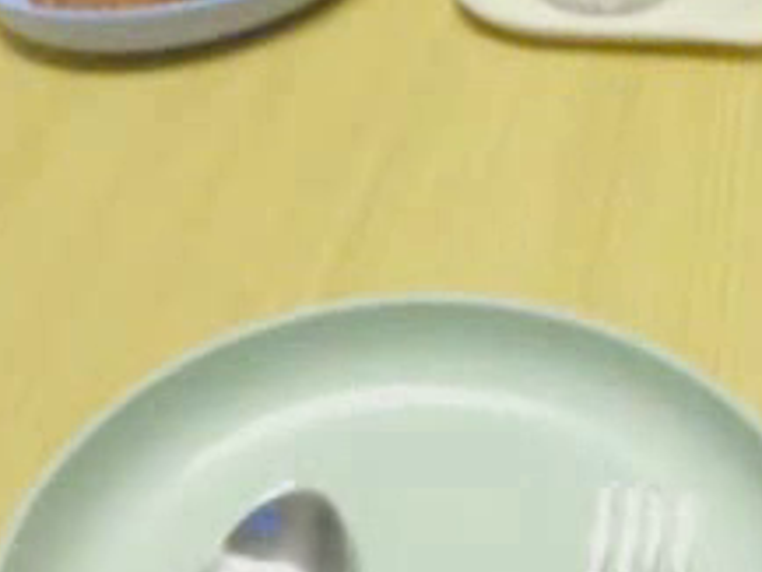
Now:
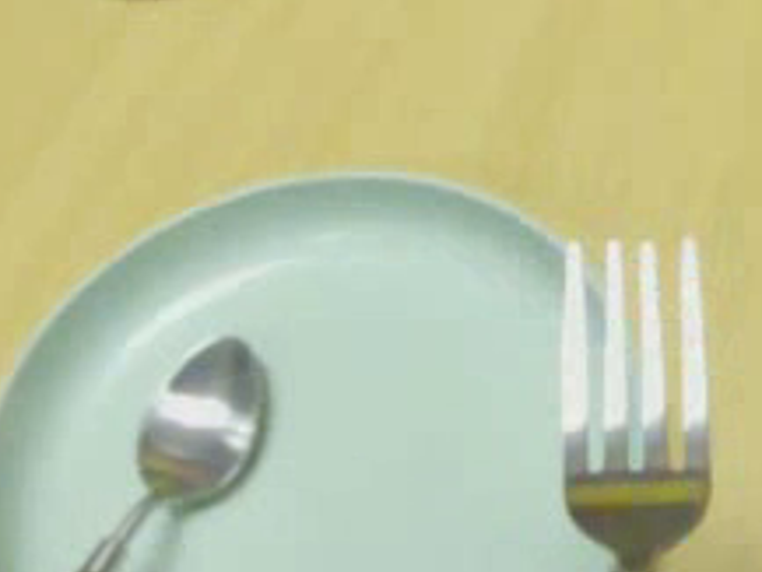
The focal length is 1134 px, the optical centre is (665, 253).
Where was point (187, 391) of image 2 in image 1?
[252, 551]
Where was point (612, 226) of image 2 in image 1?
[712, 353]
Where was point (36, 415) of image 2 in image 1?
[55, 556]
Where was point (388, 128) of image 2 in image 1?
[422, 236]
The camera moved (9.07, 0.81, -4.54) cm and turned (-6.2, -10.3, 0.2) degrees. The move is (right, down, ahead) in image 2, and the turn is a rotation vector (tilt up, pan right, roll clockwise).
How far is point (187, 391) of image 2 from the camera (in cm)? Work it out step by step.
In image 1: (252, 551)
Lens distortion: too large to triangulate
Depth ≈ 32.2 cm
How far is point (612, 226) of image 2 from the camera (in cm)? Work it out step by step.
In image 1: (712, 353)
Lens distortion: too large to triangulate
Depth ≈ 37.2 cm
